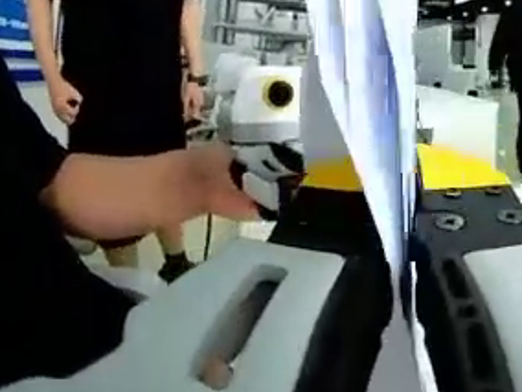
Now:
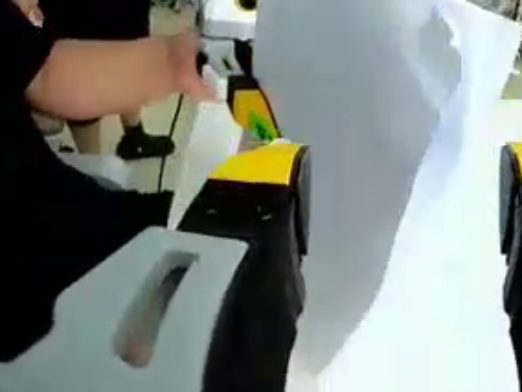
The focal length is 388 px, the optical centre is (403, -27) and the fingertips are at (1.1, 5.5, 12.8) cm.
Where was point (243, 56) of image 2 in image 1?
[287, 157]
